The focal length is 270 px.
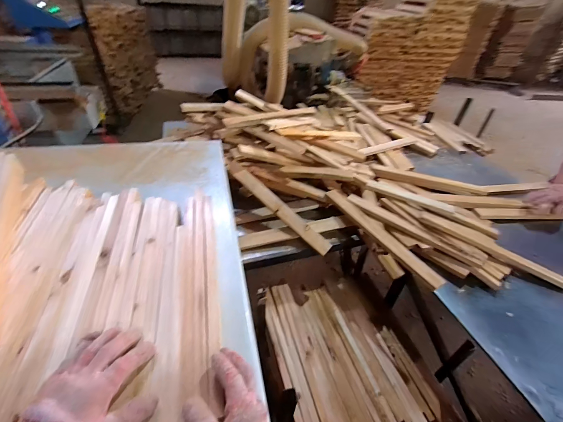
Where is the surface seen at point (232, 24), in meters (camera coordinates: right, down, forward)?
(-0.316, -1.200, 1.732)

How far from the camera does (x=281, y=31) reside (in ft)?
5.398

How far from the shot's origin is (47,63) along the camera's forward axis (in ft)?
6.416

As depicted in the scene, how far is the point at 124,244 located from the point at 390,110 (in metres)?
1.868

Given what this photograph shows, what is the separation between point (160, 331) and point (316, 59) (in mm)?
2036

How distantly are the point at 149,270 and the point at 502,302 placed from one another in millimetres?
990

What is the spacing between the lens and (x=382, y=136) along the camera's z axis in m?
1.697

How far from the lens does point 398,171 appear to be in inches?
52.77

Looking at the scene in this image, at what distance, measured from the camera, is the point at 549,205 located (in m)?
1.102

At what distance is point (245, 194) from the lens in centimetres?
101.9

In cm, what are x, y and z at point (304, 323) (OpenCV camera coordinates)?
(7.6, 37.1, 88.6)

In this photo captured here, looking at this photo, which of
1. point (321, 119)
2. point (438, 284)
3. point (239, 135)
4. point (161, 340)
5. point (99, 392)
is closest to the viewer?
point (99, 392)

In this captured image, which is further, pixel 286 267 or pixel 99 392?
pixel 286 267

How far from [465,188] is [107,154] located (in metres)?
1.402

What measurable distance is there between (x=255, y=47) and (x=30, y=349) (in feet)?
6.808

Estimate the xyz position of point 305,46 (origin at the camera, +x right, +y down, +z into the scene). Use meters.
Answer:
(0.169, -1.151, 1.875)

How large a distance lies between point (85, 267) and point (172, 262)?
14.6 centimetres

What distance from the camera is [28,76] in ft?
6.006

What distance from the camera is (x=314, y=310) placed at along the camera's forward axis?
0.938 m

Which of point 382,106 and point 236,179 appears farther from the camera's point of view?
point 382,106

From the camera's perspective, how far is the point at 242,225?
997mm

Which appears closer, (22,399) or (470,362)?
(22,399)

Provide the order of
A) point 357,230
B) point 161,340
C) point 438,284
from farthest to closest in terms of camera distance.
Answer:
point 357,230 → point 438,284 → point 161,340
